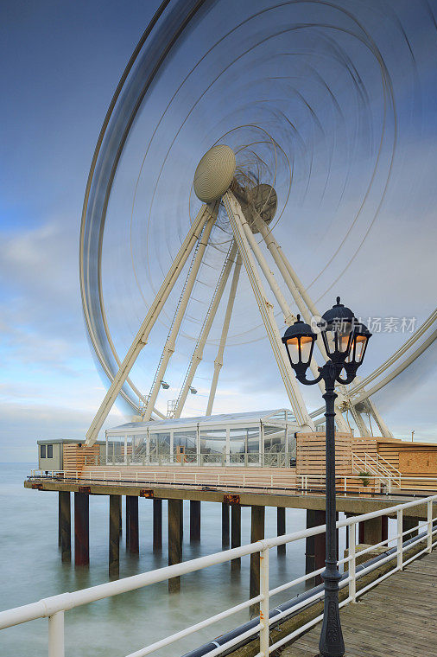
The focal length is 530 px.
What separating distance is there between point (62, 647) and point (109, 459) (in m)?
28.9

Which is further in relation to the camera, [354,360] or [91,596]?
[354,360]

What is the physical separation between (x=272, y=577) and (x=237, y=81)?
26.6m

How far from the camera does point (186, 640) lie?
16404mm

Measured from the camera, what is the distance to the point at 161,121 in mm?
33504

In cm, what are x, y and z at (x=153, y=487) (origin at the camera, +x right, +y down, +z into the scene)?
(-264, 641, 2153)

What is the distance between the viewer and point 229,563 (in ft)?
82.0

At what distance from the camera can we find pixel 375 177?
26971mm

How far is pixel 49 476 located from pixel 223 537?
1042cm

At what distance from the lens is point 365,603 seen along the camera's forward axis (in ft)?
19.7

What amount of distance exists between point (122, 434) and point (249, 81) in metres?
21.7

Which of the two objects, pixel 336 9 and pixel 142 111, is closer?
pixel 336 9

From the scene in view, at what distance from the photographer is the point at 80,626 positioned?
664 inches

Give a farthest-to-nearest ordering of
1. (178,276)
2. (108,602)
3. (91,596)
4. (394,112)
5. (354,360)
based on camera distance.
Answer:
(178,276) → (394,112) → (108,602) → (354,360) → (91,596)

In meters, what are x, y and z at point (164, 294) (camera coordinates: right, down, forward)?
(-3.19, -2.02, 31.35)

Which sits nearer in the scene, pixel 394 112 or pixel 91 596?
pixel 91 596

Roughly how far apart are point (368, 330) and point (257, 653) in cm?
324

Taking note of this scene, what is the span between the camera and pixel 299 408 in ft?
74.1

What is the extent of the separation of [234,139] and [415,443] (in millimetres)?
20516

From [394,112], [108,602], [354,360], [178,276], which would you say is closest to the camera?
[354,360]

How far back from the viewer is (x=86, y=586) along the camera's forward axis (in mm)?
21142

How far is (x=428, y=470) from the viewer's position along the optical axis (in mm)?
24108

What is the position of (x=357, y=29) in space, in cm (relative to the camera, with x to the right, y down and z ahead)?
(678, -1461, 2591)
